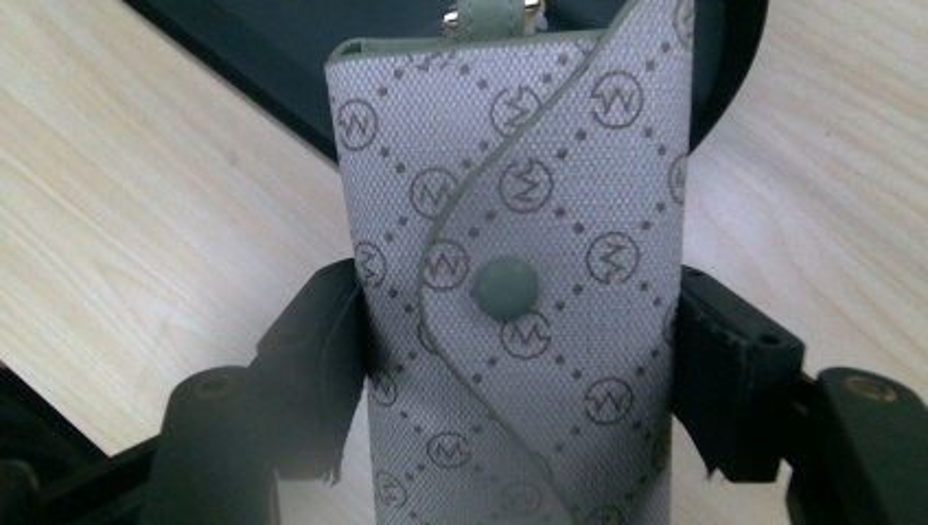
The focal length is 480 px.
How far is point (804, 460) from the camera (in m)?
0.065
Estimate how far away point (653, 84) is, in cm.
6.9
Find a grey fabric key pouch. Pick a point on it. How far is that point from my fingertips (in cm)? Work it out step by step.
Where the fingertips would meet: at (501, 289), depth ~ 11.2 cm
Grey fabric key pouch: at (526, 285), depth ~ 7.6 cm
Ahead = object depth - fingertip depth = 7.6 - 11.2 = -3.6 cm
Right of the fingertips ~ 0.1 cm
Down from the fingertips ~ -0.3 cm
Total distance = sqrt(ahead**2 + right**2 + down**2) = sqrt((-3.6)**2 + 0.1**2 + (-0.3)**2) = 3.6 cm
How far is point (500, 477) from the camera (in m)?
0.086
